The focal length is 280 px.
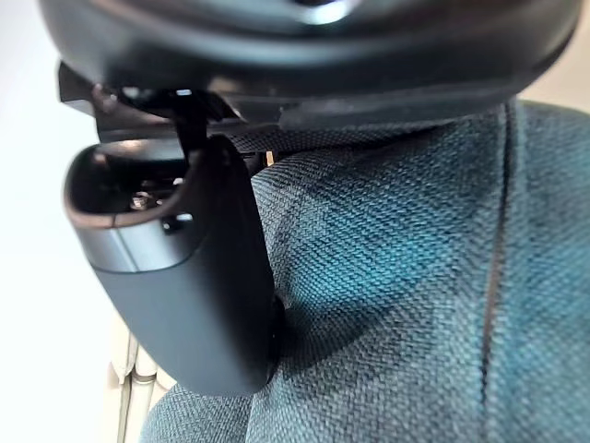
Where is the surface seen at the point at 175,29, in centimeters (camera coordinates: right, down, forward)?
(-1.9, -2.9, 4.2)

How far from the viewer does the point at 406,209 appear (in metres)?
0.075

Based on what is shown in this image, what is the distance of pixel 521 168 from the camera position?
0.076 m

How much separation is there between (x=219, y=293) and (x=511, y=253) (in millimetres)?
71

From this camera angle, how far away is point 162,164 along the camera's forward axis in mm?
60

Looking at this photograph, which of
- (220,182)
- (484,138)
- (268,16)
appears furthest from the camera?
(484,138)

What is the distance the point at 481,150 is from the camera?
81mm

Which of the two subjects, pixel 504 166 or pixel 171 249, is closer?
pixel 171 249

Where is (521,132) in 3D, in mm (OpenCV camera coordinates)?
(63, -27, 79)

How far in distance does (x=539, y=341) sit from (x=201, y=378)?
0.082 meters

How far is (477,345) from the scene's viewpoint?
0.213ft

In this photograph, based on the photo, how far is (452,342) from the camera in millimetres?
68

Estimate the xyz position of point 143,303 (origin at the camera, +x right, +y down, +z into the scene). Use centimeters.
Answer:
(-3.5, 1.7, 6.2)

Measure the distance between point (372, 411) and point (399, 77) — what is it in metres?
0.075

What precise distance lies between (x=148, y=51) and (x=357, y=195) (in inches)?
2.15

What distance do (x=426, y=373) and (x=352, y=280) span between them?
1.10 inches

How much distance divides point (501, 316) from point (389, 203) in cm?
3.7

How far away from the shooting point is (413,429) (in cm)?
6.6

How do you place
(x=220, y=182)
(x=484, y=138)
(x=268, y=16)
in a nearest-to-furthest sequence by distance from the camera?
(x=268, y=16)
(x=220, y=182)
(x=484, y=138)

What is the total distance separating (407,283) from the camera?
2.90 inches

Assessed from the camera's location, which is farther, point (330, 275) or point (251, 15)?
point (330, 275)

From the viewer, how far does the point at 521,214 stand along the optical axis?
2.79 inches
